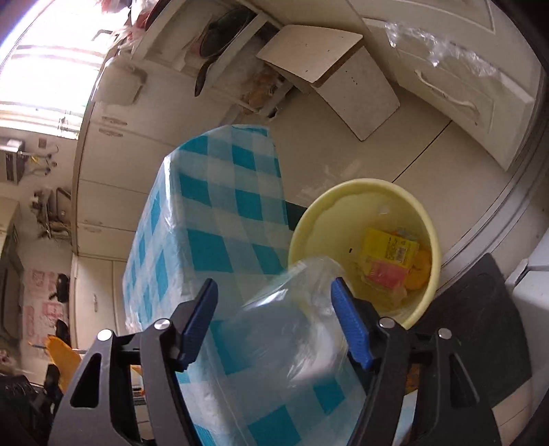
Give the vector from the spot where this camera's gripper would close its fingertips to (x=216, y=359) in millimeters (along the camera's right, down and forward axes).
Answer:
(-54, 80, 30)

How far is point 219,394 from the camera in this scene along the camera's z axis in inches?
5.37

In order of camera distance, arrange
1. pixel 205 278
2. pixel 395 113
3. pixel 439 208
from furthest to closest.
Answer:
pixel 395 113 → pixel 439 208 → pixel 205 278

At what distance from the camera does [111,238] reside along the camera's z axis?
46.26 inches

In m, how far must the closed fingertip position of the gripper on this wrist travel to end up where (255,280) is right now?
0.147

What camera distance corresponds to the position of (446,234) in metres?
0.345

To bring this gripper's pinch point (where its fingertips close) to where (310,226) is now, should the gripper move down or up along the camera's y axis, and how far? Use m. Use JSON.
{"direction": "up", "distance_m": 0.042}

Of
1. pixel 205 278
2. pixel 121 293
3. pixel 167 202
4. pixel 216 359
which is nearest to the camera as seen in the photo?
pixel 216 359

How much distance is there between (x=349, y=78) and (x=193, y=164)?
1.212 ft

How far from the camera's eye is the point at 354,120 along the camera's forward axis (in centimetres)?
45.2

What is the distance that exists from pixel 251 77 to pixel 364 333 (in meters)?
0.855

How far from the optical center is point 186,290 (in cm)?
18.8

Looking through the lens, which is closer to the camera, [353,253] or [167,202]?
[167,202]

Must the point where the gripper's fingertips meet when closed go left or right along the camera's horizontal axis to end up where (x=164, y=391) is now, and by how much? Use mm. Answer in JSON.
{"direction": "left", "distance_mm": 33}

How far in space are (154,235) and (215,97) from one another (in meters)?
0.846

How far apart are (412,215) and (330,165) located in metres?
0.376

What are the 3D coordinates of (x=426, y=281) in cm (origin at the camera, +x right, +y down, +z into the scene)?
(29.8, 10.1, 32.8)

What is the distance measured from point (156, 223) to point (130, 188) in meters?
1.009

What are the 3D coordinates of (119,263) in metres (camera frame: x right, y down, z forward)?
(-1.265, 0.270, 1.354)

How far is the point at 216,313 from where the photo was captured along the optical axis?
19.3cm

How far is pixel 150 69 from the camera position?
57.0 centimetres

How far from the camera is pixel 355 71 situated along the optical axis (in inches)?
13.24

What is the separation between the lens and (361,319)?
0.076 m

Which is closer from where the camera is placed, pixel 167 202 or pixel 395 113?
pixel 167 202

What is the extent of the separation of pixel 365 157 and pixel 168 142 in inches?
36.11

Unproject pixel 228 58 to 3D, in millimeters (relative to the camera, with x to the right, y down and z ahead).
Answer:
(-157, -570, 518)

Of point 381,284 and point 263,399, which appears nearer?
point 263,399
